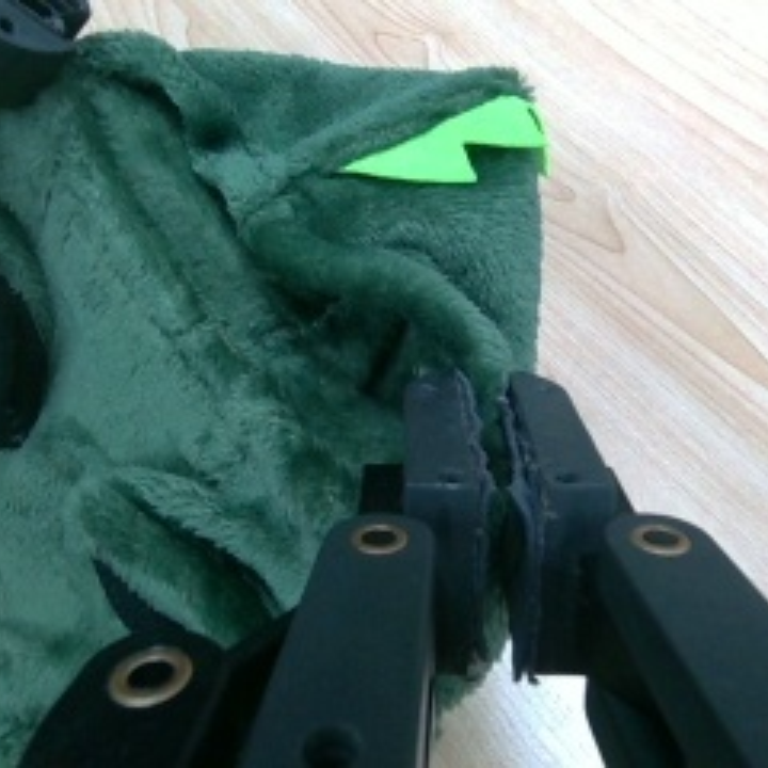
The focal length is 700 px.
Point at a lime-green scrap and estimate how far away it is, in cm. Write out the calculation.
Location: (430, 161)
Endpoints: (370, 154), (542, 131)
Size in the image = √((542 - 370)² + (154 - 131)²) = 174 px
Physical size ≈ 3.0 cm
Distance = focal length · physical size / size in the image = 700 · 3.0 / 174 = 12.1 cm
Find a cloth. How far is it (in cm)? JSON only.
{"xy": [174, 296], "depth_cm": 11.7}
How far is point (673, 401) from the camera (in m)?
0.209
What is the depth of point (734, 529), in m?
0.194
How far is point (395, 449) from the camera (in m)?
0.111
